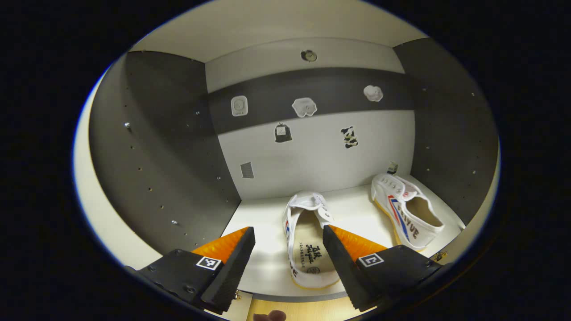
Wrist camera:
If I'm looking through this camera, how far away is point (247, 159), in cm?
30 cm

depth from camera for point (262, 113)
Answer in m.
0.26 m

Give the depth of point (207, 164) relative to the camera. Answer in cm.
25 cm

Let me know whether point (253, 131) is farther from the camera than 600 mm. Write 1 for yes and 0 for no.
0

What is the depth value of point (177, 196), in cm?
15 cm

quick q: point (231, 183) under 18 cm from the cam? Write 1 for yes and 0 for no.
0

